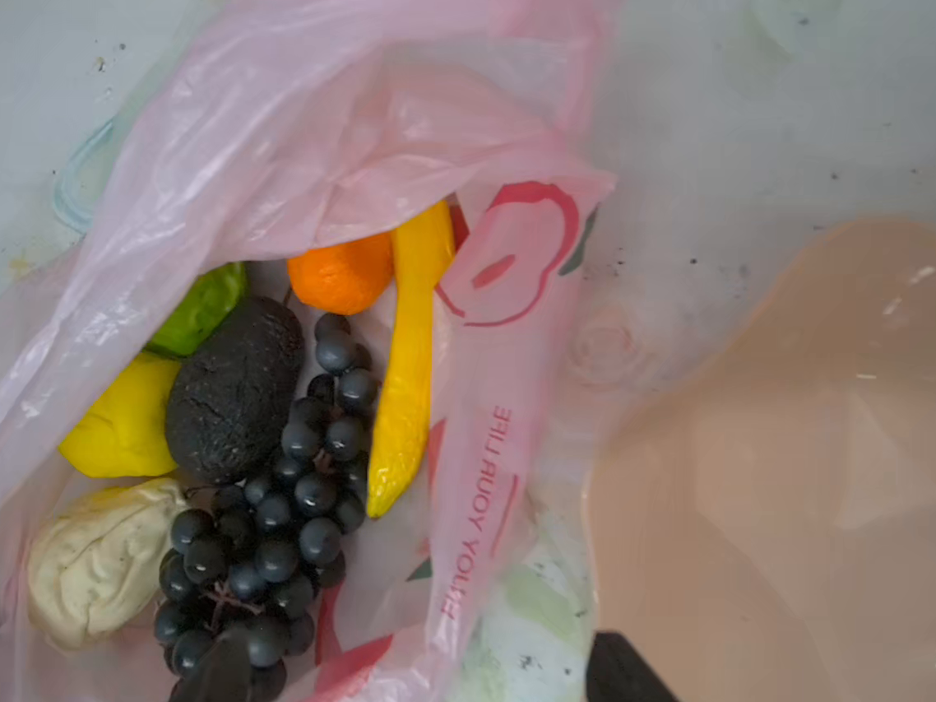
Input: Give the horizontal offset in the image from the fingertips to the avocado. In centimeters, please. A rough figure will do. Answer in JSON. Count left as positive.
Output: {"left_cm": 8}
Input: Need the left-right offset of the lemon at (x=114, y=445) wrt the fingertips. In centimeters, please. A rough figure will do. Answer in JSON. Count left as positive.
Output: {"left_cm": 15}
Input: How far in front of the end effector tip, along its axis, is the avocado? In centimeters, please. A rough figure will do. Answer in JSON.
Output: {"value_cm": 16}
